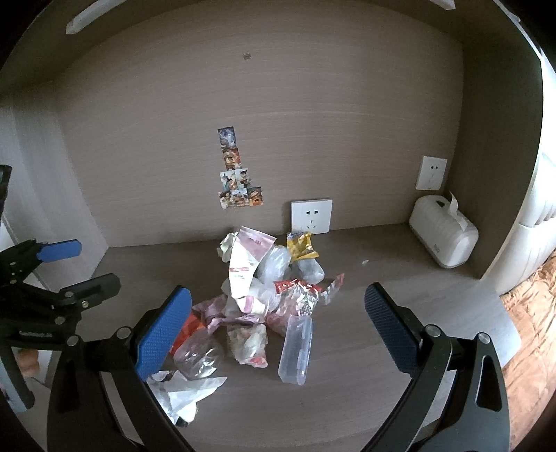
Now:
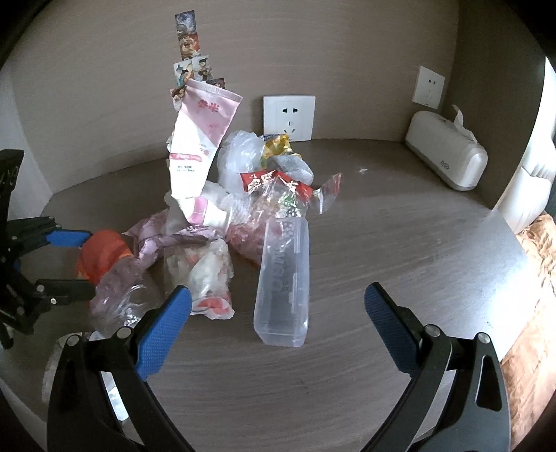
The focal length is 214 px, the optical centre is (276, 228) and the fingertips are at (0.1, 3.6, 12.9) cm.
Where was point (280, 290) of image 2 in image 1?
[293, 355]
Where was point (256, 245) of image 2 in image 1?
[282, 326]
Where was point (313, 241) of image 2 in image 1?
[319, 323]
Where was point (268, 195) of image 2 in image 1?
[291, 295]
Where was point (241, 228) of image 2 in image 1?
[273, 315]
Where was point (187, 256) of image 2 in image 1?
[242, 333]
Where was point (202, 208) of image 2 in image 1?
[250, 303]
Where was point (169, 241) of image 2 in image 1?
[228, 320]
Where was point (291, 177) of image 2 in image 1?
[307, 282]
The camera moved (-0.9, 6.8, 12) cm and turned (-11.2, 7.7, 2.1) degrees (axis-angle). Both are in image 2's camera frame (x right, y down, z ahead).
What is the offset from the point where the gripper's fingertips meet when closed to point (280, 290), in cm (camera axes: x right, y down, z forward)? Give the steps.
Same point in image 1: (293, 355)
Lens distortion: too large to triangulate
Estimated depth ≈ 12.2 cm
Right of the camera = (x − centre x) × depth ÷ focal length = (280 − 276) × 12.2 ÷ 214 = 0.2 cm
Down from the camera = (y − centre y) × depth ÷ focal length = (290 − 228) × 12.2 ÷ 214 = 3.5 cm
From the fingertips = (right, down, depth) − fingertips = (0.2, 3.5, 12.2) − (0.1, 3.6, 12.9) = (0.1, -0.1, -0.7) cm
Would closing now pinch that exact spot? yes
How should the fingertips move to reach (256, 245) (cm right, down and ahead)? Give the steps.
Same point in image 1: (282, 326)
Lens distortion: too large to triangulate
Estimated depth ≈ 18.7 cm
Right of the camera = (x − centre x) × depth ÷ focal length = (256 − 276) × 18.7 ÷ 214 = -1.7 cm
Down from the camera = (y − centre y) × depth ÷ focal length = (245 − 228) × 18.7 ÷ 214 = 1.5 cm
From the fingertips = (right, down, depth) − fingertips = (-1.7, 1.5, 18.7) − (0.1, 3.6, 12.9) = (-1.8, -2.1, 5.8) cm
Would closing now pinch that exact spot? no
